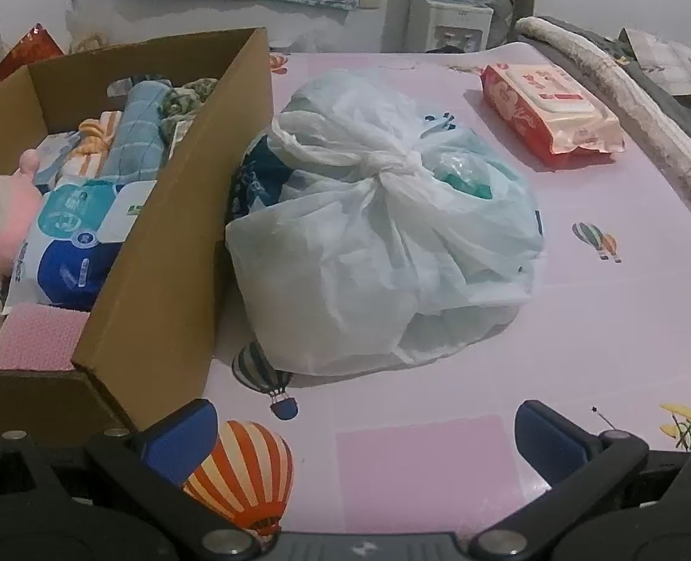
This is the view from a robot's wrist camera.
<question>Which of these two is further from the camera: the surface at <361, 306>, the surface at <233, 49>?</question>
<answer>The surface at <233, 49> is the more distant one.</answer>
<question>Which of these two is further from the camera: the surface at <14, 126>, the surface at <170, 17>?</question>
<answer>The surface at <170, 17> is the more distant one.</answer>
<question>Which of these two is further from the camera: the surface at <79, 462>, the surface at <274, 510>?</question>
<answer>The surface at <274, 510> is the more distant one.</answer>
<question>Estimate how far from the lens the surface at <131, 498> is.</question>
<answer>The surface at <131, 498> sits about 0.066 meters away.</answer>
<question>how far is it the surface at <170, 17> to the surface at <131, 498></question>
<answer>It's about 2.010 meters.</answer>
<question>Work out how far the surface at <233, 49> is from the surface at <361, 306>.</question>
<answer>~0.299 meters</answer>
